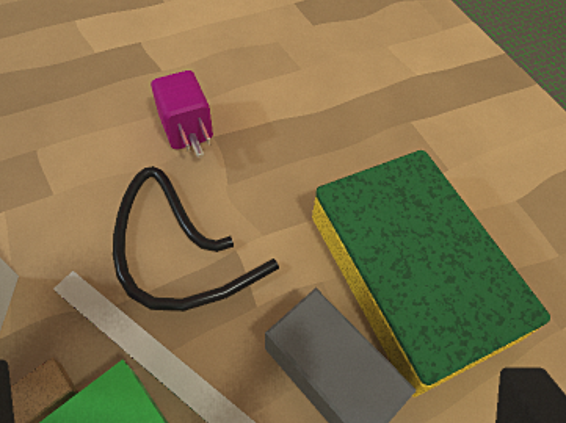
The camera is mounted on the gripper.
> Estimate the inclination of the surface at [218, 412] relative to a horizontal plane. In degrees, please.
About 0 deg.
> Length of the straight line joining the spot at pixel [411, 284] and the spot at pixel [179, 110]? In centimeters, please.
About 16.3 centimeters.
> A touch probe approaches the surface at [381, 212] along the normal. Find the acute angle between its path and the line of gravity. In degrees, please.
About 0 deg.
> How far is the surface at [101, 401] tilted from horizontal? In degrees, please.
About 0 deg.
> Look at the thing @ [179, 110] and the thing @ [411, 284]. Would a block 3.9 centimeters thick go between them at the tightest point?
Yes.
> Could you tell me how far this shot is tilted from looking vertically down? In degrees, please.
About 31 deg.
